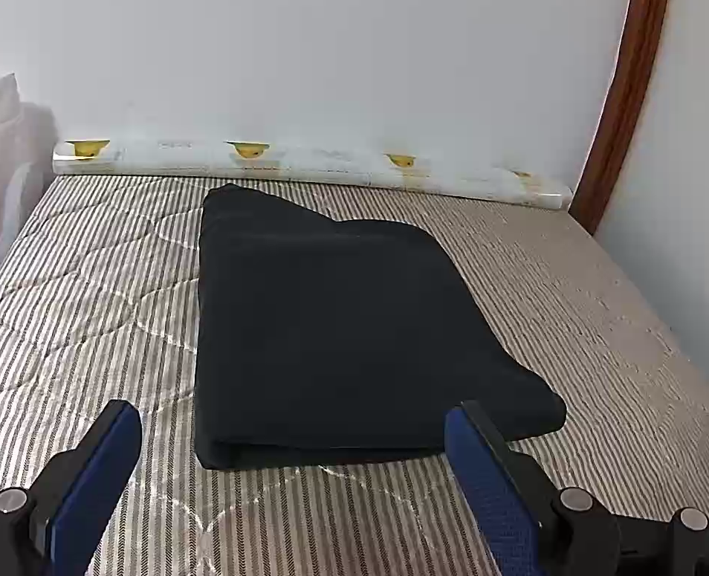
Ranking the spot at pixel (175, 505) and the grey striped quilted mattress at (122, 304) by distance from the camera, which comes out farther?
It would be the grey striped quilted mattress at (122, 304).
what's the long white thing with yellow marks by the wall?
a long plastic-looking roll or tube
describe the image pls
A two-fingered gripper is over a striped quilted mattress with a folded black cloth on it, and a long white roll lies along the wall behind.
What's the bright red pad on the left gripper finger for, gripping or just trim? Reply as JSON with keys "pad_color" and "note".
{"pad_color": "blue", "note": "The left finger's pad is blue, not bright red; its purpose isn't labelled, but it lines the inner gripping side."}
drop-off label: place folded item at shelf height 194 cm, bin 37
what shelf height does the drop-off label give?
The label gives a shelf height of 194 cm.
